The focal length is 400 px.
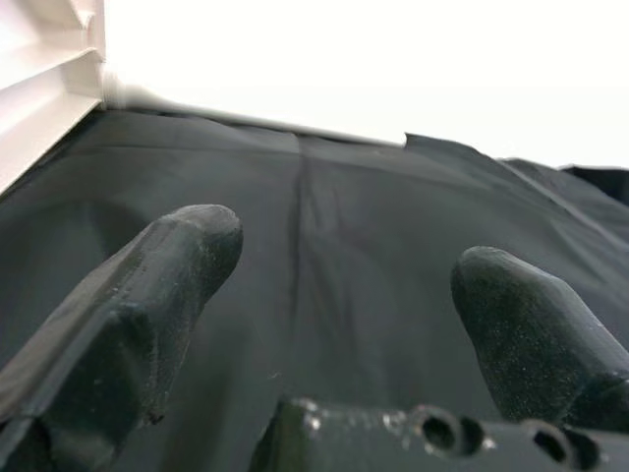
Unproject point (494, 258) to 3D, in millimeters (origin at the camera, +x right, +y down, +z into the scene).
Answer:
(39, 5, 89)

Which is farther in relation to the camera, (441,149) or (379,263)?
(441,149)

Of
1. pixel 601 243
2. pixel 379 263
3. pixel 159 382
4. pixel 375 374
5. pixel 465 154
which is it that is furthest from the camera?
pixel 465 154

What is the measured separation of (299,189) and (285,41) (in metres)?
0.33

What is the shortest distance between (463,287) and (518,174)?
43.3 cm

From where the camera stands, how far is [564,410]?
0.211 feet

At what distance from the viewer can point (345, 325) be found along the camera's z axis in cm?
19.3

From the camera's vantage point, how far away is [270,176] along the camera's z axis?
0.31m

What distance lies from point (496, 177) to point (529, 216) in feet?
0.33

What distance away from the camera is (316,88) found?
56.7 centimetres

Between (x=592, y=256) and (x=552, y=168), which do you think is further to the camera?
(x=552, y=168)

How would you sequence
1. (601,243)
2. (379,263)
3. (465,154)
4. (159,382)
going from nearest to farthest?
(159,382) → (379,263) → (601,243) → (465,154)

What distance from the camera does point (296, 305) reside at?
200mm

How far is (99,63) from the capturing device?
1.319 ft

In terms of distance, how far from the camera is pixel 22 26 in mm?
313

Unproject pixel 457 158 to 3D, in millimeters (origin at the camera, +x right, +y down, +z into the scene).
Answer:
(171, -96, 487)

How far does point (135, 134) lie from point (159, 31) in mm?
242

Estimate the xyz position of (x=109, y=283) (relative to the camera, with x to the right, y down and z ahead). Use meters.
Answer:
(-0.032, 0.007, 0.062)

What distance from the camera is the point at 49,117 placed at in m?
0.34

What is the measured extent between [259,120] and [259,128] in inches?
0.44

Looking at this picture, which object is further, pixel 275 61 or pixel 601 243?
pixel 275 61

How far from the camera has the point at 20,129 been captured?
307 mm

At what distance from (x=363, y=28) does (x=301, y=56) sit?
0.303 feet
